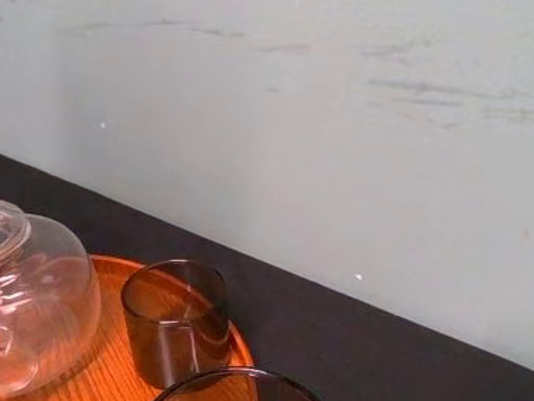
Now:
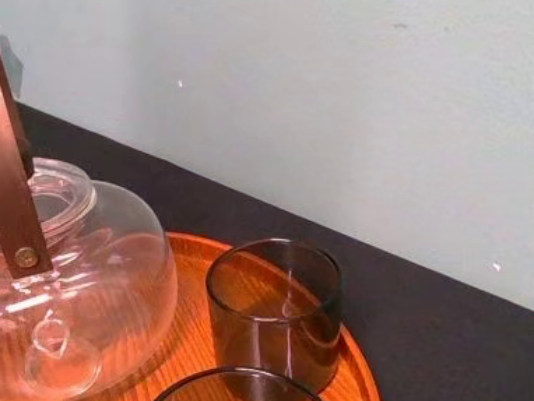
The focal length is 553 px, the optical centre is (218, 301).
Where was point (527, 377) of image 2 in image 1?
[374, 361]
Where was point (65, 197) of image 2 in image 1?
[4, 230]
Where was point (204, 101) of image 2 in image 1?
[124, 141]
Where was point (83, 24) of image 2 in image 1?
[13, 69]
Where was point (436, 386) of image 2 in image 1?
[306, 370]
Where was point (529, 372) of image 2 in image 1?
[376, 357]
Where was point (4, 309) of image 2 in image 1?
out of view
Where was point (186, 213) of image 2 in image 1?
[105, 236]
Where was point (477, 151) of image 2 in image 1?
[335, 187]
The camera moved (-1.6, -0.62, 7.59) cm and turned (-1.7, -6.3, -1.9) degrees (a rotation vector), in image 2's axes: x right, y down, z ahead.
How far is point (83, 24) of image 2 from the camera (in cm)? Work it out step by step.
Match in image 1: (13, 69)
Lens distortion: small
With the camera's turn undone = (13, 69) rotated by (1.7, 6.3, 1.9) degrees = (85, 52)
Shift in y = 52 - 24 = 28 px
Pixels from centre = 52 - 301 = -249 px
Depth = (focal length * move down - pixels from centre * move ahead) / shift = (553 * (-0.62) - (-249) * 7.59) / 28 = (-342.86 - (-1889.91)) / 28 = 1547.05 / 28 = 55.3 cm
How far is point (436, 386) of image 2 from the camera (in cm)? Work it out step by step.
Match in image 1: (306, 370)
Lens distortion: small
With the camera's turn undone = (306, 370) rotated by (1.7, 6.3, 1.9) degrees = (367, 359)
Shift in x = 367 - 436 = -69 px
Pixels from centre = 367 - 218 = 149 px
Depth = (focal length * move right - pixels from centre * move ahead) / shift = (553 * (-1.6) - 149 * 7.59) / (-69) = (-884.8 - 1130.91) / (-69) = -2015.71 / (-69) = 29.2 cm
